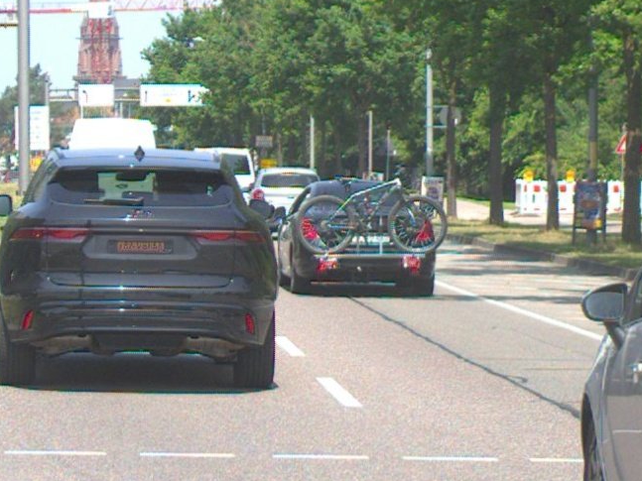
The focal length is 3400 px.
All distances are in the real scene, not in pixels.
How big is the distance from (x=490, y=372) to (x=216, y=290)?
3.79m

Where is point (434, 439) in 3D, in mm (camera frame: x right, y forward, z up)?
(636, 19152, -1110)

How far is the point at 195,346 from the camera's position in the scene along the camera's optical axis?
22500 millimetres

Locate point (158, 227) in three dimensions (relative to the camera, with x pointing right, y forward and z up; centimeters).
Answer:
(-106, 2225, 8)

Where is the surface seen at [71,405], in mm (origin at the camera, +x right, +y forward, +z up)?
(-1546, 21104, -1019)

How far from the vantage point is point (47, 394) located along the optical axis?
21.9 m

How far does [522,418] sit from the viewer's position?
68.5ft

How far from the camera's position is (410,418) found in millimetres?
20749

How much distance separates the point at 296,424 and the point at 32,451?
262 centimetres

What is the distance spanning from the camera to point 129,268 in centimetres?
2219

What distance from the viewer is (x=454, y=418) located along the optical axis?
20746 mm

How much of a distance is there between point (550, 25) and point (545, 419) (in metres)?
49.5

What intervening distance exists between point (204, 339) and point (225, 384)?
3.26 feet

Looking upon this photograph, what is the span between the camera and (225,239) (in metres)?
22.2

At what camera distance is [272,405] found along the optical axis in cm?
2155

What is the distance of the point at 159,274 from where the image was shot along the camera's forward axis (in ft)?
72.2
